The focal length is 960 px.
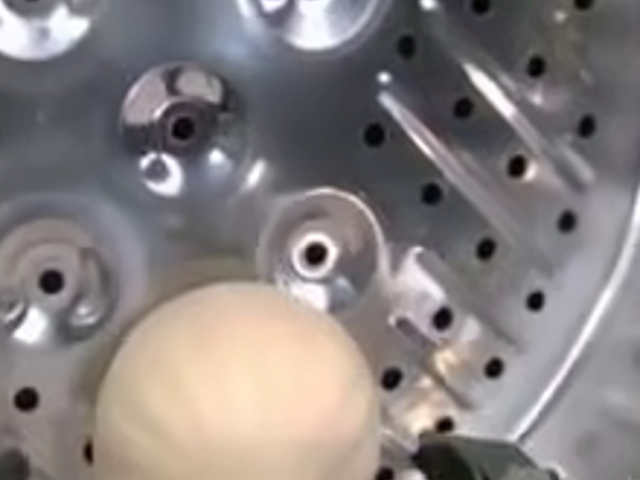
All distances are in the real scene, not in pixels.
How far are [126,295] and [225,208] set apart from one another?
35 millimetres

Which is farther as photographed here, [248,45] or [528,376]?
[528,376]

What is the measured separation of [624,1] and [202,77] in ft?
0.404

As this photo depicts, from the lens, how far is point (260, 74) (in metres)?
0.252

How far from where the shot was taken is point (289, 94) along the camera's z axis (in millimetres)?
256

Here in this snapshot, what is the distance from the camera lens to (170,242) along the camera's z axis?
9.96 inches

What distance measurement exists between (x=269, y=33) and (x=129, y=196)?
5.6cm

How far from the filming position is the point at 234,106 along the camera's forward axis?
251mm

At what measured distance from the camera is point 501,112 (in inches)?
11.00

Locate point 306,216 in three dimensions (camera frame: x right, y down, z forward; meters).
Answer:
(-0.005, -0.006, 0.266)

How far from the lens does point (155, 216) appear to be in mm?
250

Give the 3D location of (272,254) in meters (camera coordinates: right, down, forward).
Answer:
(-0.014, 0.004, 0.264)

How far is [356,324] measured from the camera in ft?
0.911

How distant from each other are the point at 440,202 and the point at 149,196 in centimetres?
8.4

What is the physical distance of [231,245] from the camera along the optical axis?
26.0 cm

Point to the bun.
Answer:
(234, 478)
